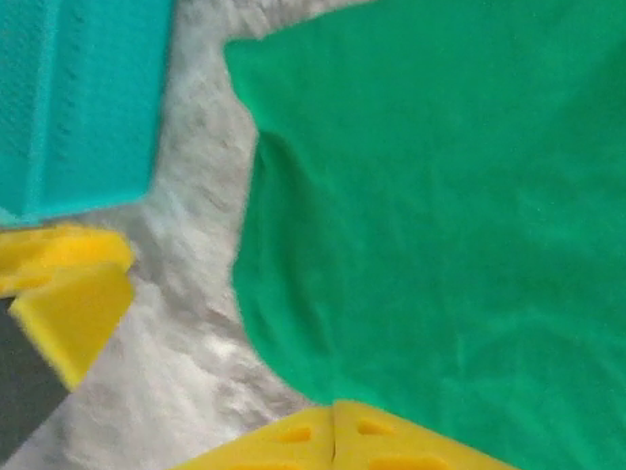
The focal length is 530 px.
* **the surface at 602,309 compared to the surface at 298,82, nearer:** the surface at 602,309
* **the surface at 86,425 depth value:** 0.584 m
* **the surface at 209,374 distance from lens:** 0.399 m
